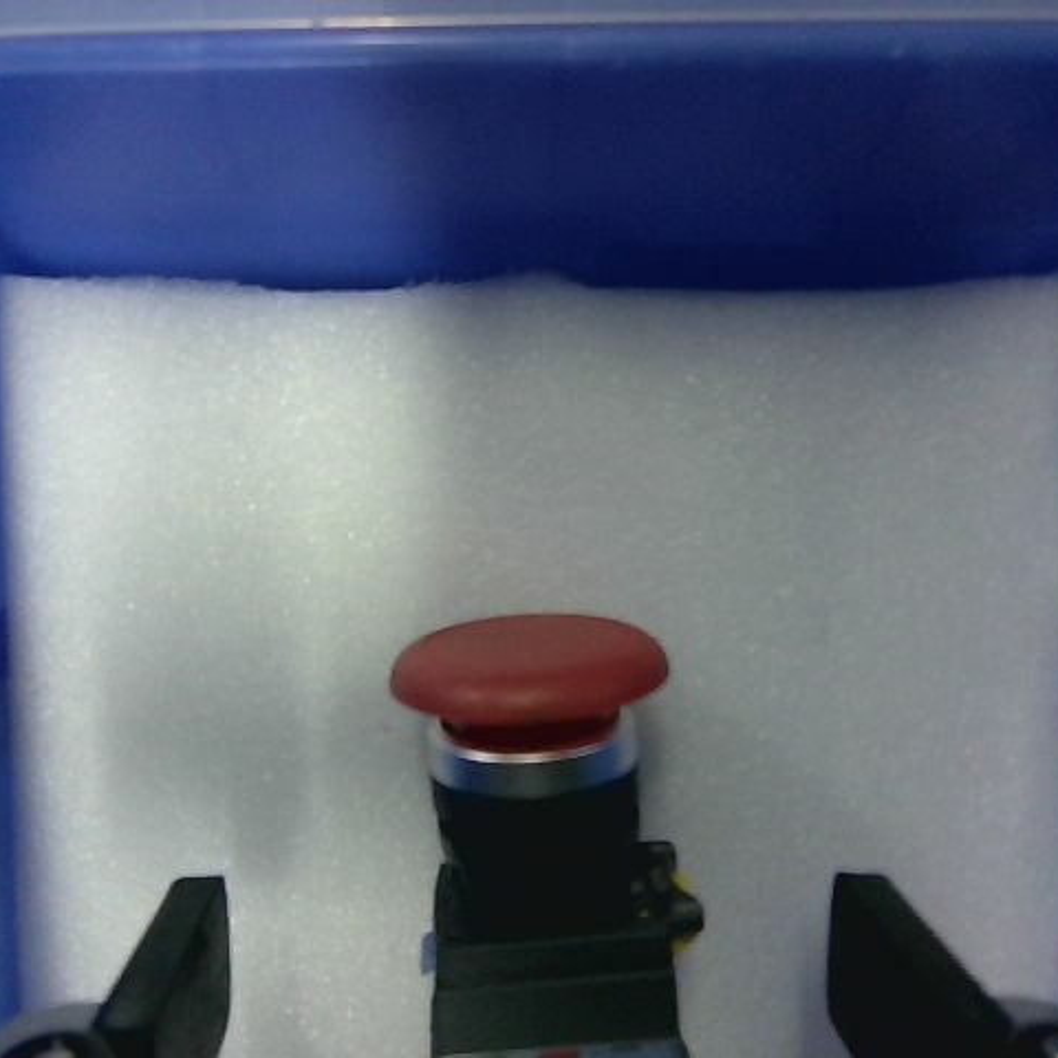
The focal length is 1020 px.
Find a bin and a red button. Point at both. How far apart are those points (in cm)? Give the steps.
Bin: pixel (686, 144), depth ~ 13.6 cm
Red button: pixel (534, 682), depth ~ 13.0 cm
Gap in the image plane ~ 7.4 cm
Depth gap = 13.6 - 13.0 = 0.6 cm
Distance = sqrt(gap in the image plane**2 + depth gap**2) = sqrt(7.4**2 + 0.6**2) = 7.4 cm
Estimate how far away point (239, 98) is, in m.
0.129
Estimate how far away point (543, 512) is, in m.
0.163
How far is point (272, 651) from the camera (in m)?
0.165
